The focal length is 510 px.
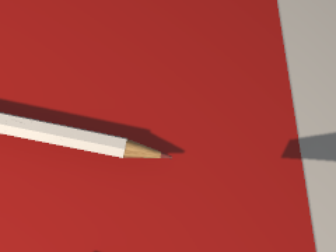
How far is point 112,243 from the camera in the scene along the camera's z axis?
0.703 ft

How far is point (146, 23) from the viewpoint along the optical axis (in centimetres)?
26.5

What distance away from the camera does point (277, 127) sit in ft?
0.829

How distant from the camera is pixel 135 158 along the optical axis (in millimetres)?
232

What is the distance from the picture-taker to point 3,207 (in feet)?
0.696

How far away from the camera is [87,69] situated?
0.810 feet
